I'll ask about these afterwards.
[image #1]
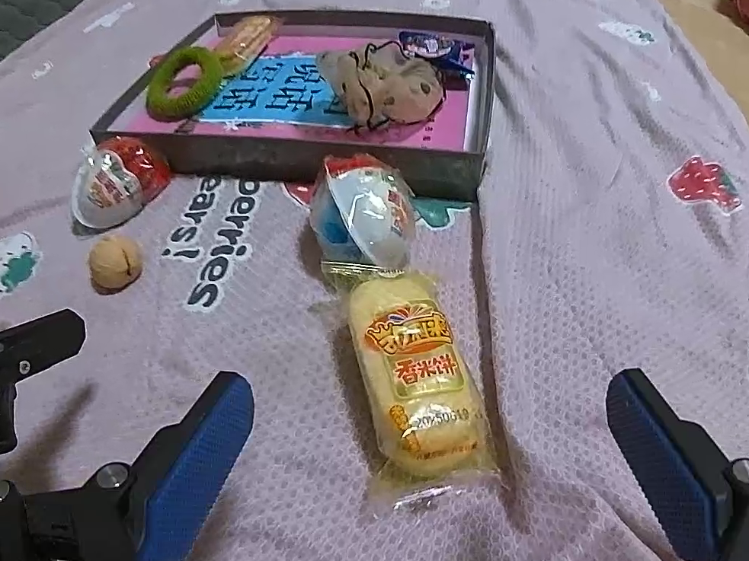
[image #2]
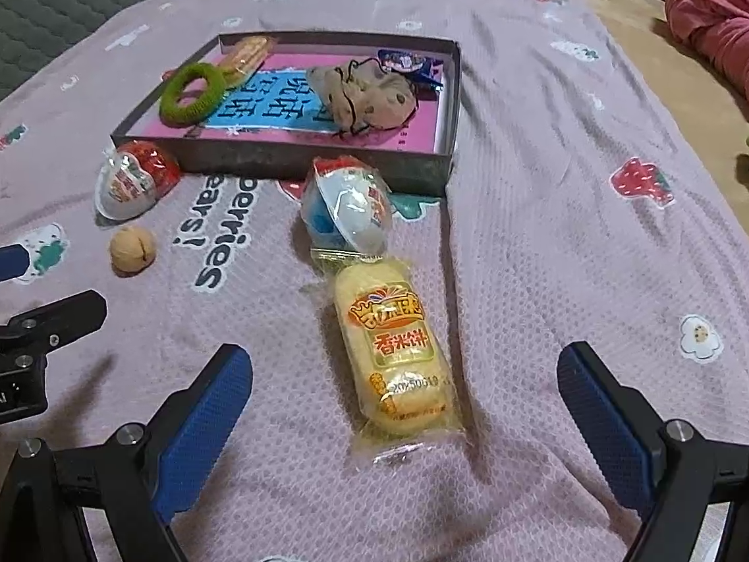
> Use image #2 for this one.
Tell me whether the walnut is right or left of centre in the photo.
Left.
